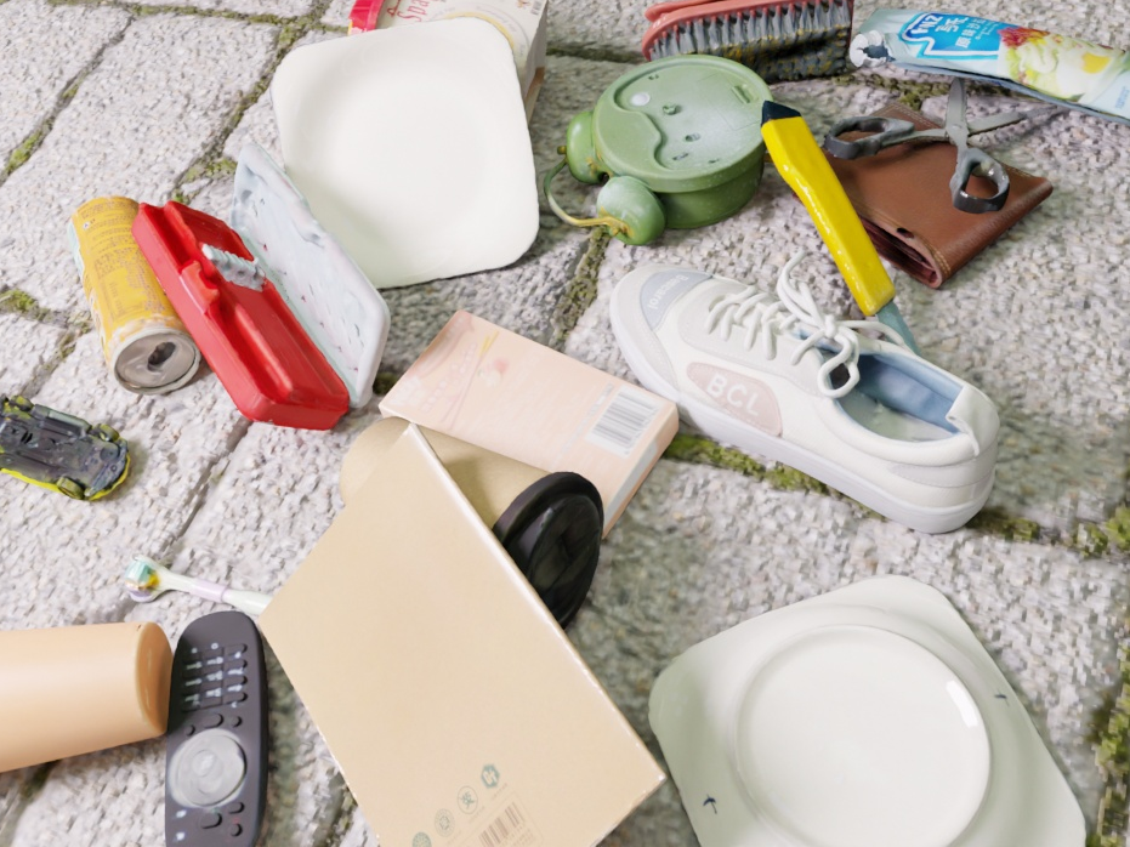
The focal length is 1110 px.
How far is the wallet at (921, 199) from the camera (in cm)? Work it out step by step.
Opposite edges: (919, 281), (1045, 177)
True size ≈ 10.2 cm
Size in pixels = sqrt((1045 - 919)^2 + (281 - 177)^2) = 163 px
Depth = focal length * true size / size in pixels = 1110 * 10.2 / 163 = 69.5 cm
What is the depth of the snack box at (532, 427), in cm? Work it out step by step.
Opposite edges: (421, 354), (648, 475)
True size ≈ 14.9 cm
Size in pixels = sqrt((648 - 421)^2 + (475 - 354)^2) = 257 px
Depth = focal length * true size / size in pixels = 1110 * 14.9 / 257 = 64.4 cm
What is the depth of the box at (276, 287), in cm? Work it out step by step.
Opposite edges: (174, 202), (326, 430)
True size ≈ 17.1 cm
Size in pixels = sqrt((326 - 174)^2 + (430 - 202)^2) = 274 px
Depth = focal length * true size / size in pixels = 1110 * 17.1 / 274 = 69.3 cm
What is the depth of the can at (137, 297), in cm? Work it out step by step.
Opposite edges: (88, 201), (168, 392)
True size ≈ 13.8 cm
Size in pixels = sqrt((168 - 88)^2 + (392 - 201)^2) = 207 px
Depth = focal length * true size / size in pixels = 1110 * 13.8 / 207 = 74.0 cm
